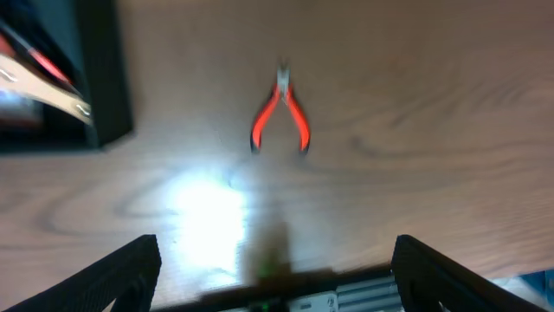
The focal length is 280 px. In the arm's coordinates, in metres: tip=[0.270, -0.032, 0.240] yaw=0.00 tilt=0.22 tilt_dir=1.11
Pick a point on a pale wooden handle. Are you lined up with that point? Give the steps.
Pale wooden handle: at (20, 81)
Spot straight below the gripper: (255, 137)
Error right in the picture ≈ -0.228 m
Error up in the picture ≈ 0.062 m
Picture right, in the arm's axes = (cos(yaw), sin(yaw)) = (cos(0.00), sin(0.00)) = (1.000, 0.000)
Picture up, in the arm's axes = (-sin(yaw), cos(yaw)) = (0.000, 1.000)
Move = error right × picture right + error up × picture up = -0.228 × (1.000, 0.000) + 0.062 × (0.000, 1.000) = (-0.228, 0.062) m
New position = tip + move = (0.270, -0.032) + (-0.228, 0.062) = (0.042, 0.030) m
Distance to move = √((-0.228)² + 0.062²) = 0.236 m
Lined up (within 0.02 m)? 0.236 ≥ 0.02, so no
